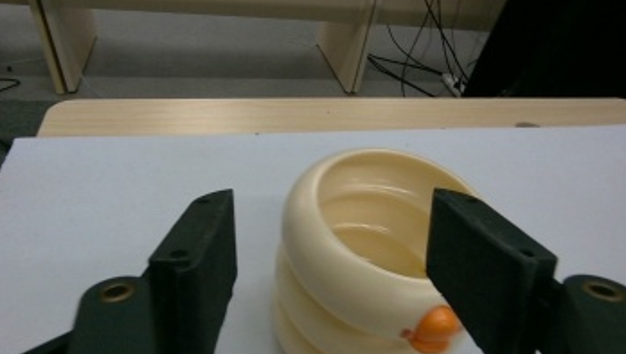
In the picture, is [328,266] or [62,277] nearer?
[328,266]

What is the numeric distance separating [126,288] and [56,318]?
7.48 inches

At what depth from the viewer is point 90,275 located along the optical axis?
0.760ft

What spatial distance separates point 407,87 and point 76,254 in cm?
189.4

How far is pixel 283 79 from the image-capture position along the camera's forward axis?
1971 millimetres

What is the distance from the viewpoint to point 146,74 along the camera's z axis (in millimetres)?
1802

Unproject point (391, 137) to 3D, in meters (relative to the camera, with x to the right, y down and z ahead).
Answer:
(0.079, -0.040, 0.402)

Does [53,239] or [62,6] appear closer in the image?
[53,239]

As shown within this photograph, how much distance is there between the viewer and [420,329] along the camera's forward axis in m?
0.14

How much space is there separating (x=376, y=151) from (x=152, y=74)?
184.7 centimetres

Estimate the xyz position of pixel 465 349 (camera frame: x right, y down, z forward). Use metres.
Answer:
(0.092, 0.105, 0.235)

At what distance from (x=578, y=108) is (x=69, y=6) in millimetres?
1598

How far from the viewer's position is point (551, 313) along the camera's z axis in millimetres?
70

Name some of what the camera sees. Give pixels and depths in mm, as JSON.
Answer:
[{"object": "holder", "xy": [353, 272], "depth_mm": 145}]

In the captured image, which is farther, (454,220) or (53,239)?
(53,239)

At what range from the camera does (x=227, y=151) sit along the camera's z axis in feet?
1.12

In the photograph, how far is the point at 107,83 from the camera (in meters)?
1.69

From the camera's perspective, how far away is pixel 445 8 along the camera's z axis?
63.23 inches
